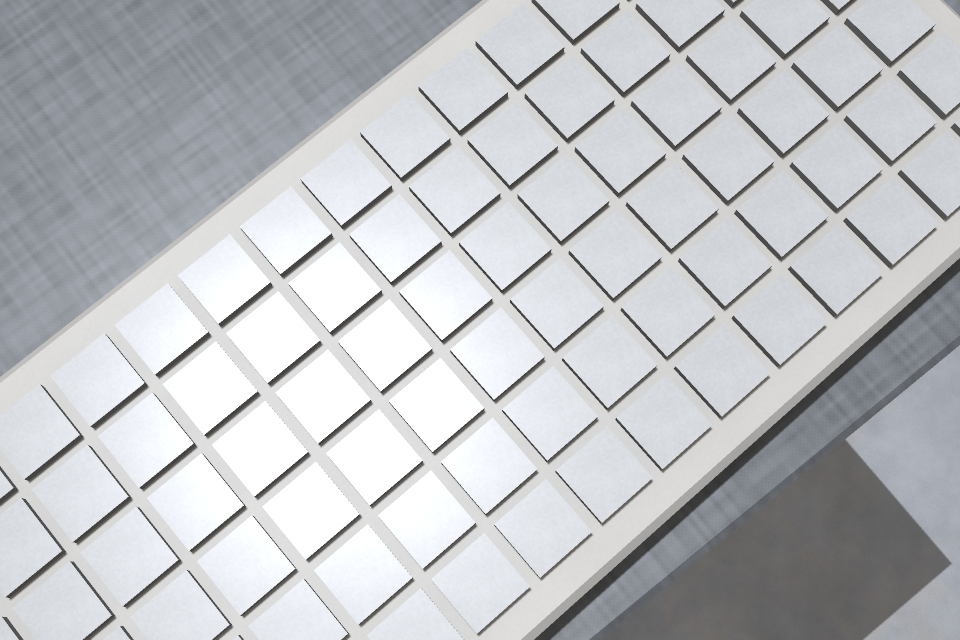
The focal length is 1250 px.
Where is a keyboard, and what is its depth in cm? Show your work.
Position in the image: (483, 324)
Edge pixels: (322, 126), (645, 539)
Span in the image = √((645 - 322)² + (539 - 126)²) = 524 px
Real span ≈ 12.9 cm
Distance from the camera = focal length × real span / span in the image = 1250 × 12.9 / 524 = 30.8 cm
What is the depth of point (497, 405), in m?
0.298
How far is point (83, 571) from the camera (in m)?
0.289
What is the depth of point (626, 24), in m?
0.319
